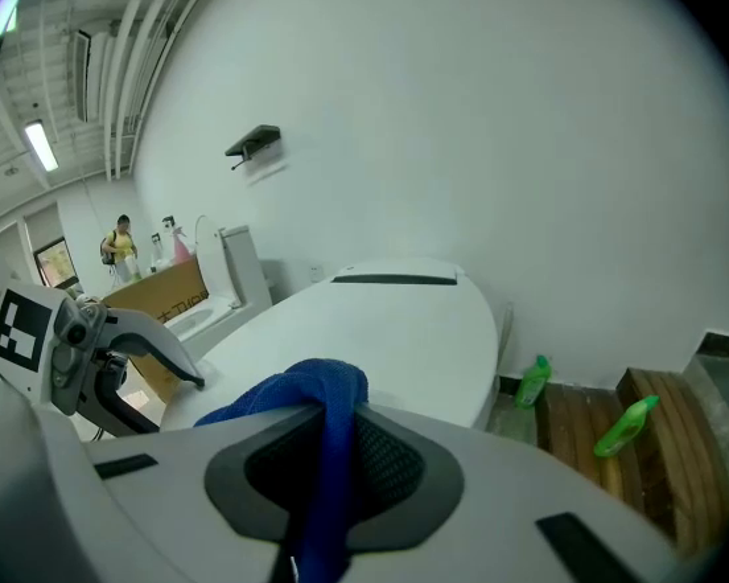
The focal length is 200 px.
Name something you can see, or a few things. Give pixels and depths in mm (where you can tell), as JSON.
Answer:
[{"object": "lid", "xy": [370, 339]}, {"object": "blue cloth", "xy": [341, 403], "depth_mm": 89}]

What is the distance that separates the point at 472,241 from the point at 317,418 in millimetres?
618

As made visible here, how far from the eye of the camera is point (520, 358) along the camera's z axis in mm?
602

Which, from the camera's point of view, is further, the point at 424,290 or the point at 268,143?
the point at 268,143

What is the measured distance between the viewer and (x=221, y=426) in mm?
56

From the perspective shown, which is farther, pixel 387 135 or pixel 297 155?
pixel 297 155

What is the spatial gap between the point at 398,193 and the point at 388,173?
69 mm

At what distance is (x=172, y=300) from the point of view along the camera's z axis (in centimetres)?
75.7

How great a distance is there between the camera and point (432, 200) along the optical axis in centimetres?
55.9

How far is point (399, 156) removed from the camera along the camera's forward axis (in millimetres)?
543

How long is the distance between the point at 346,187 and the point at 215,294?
824mm

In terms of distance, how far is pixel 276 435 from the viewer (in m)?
0.059

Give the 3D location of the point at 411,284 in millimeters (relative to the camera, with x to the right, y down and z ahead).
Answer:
(106, -15, 450)

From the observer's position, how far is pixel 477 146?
1.455 ft

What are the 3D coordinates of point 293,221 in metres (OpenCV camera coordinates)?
(-0.307, -0.315, 0.827)

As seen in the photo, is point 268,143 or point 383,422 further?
point 268,143

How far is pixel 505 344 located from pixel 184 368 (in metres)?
0.748

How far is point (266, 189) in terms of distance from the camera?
82.2 centimetres
